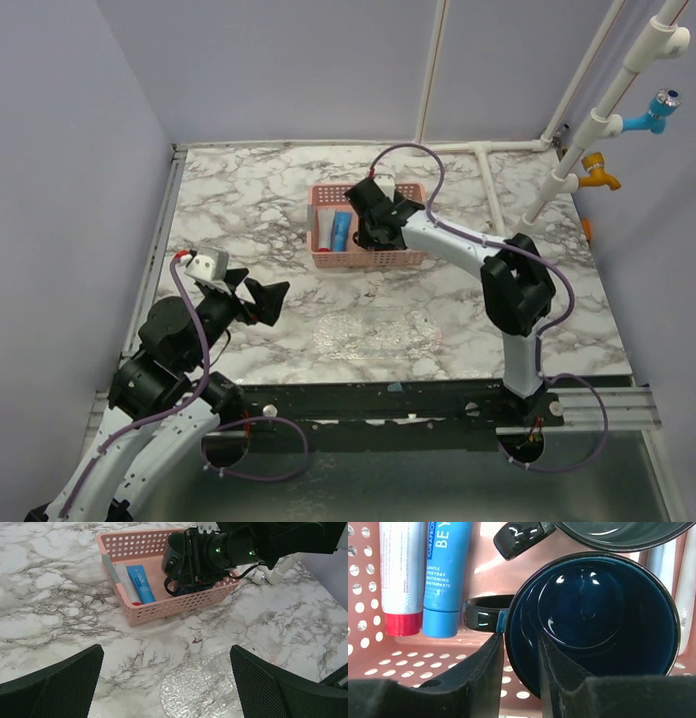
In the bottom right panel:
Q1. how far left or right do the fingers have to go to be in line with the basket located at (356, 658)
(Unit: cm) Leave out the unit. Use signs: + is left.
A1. +13.1

